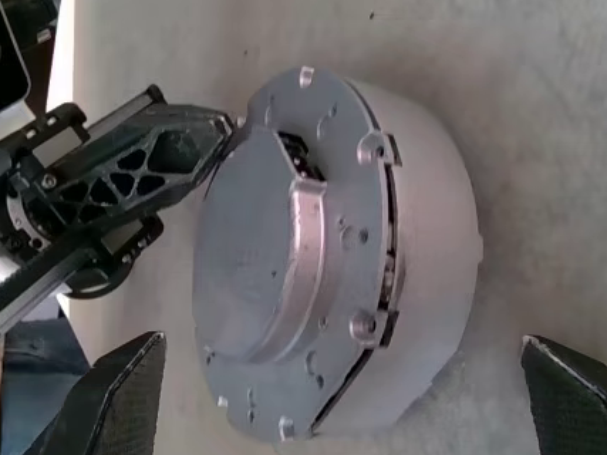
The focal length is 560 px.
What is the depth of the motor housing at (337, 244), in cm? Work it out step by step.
True size ≈ 7.1 cm
Edge pixels: (281, 440), (382, 89)
Size in pixels = √((382 − 281)² + (440 − 89)²) = 365 px
Distance from the camera = focal length × true size ÷ size in pixels = 560 × 7.1 ÷ 365 = 10.9 cm
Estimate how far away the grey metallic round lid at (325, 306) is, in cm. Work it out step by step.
True size ≈ 6.9 cm
Edge pixels: (299, 438), (369, 87)
Size in pixels = √((369 − 299)² + (438 − 87)²) = 358 px
Distance from the camera = focal length × true size ÷ size in pixels = 560 × 6.9 ÷ 358 = 10.8 cm
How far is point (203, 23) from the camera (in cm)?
25.9
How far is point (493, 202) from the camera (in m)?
0.12
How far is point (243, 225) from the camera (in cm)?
13.4
